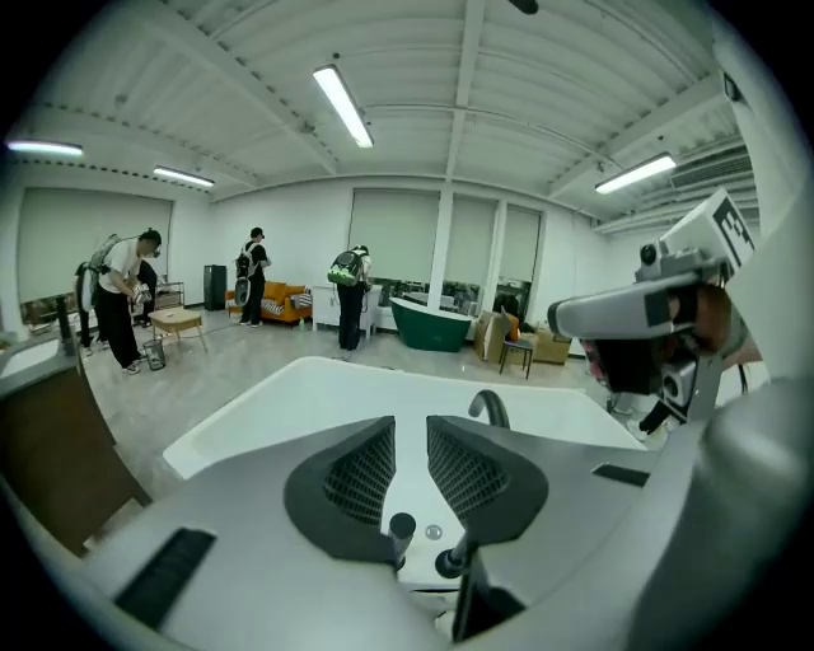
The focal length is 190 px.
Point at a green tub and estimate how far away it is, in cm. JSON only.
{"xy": [425, 328], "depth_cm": 252.3}
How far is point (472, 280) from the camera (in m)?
3.154
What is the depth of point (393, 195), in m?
2.881
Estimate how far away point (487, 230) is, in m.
2.925
